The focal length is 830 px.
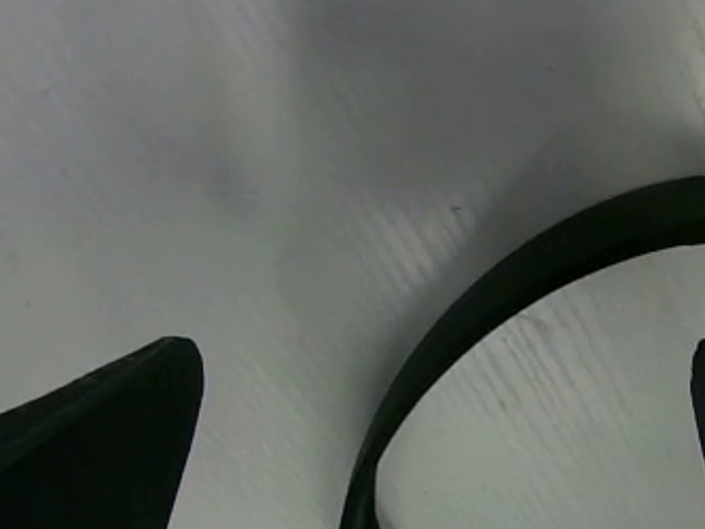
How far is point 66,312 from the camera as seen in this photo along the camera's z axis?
205 mm

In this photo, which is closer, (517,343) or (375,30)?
(375,30)

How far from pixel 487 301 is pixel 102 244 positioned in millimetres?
88

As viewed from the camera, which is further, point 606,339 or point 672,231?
point 606,339

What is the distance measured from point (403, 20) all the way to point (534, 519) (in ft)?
0.418

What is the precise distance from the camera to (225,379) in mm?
205

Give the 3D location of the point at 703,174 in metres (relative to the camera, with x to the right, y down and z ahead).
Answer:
(0.071, -0.018, 0.159)

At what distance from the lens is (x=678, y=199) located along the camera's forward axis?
15.5 centimetres

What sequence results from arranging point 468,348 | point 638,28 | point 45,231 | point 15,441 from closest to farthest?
point 15,441
point 638,28
point 468,348
point 45,231

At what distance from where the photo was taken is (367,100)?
168mm

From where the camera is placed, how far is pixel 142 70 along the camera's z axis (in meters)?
0.174

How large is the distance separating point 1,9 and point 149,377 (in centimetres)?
8.7

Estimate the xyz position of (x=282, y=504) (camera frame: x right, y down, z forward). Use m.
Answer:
(-0.017, 0.062, 0.220)

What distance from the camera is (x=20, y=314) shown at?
208 mm

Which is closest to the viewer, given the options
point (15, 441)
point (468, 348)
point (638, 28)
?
point (15, 441)

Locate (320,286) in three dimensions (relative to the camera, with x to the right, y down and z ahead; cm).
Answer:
(-0.6, 0.5, 18.9)

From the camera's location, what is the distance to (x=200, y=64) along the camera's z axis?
0.171 meters

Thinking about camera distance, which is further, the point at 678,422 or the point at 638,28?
the point at 678,422

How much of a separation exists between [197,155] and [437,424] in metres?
0.083

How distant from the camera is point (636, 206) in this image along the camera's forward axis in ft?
0.523

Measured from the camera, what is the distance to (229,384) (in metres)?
0.205

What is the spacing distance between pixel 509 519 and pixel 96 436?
0.124m
